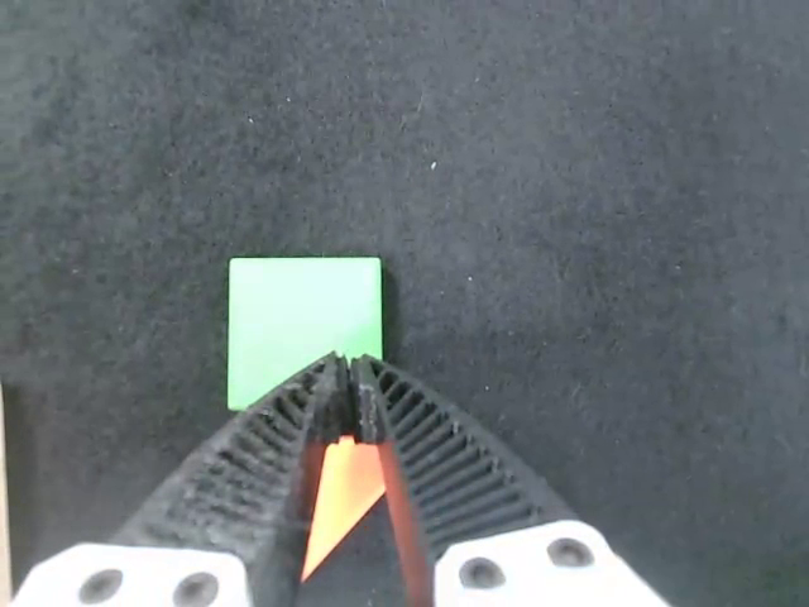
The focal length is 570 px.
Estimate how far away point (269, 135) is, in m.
0.15
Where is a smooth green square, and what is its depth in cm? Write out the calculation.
Position in the image: (298, 309)
Edge pixels: (229, 333), (382, 333)
Apparent span = 382 - 229 = 153 px
Real span: about 3.6 cm
Distance from the camera = focal length * real span / apparent span = 570 * 3.6 / 153 = 13.4 cm
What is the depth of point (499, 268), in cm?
14.9
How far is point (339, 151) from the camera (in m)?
0.15
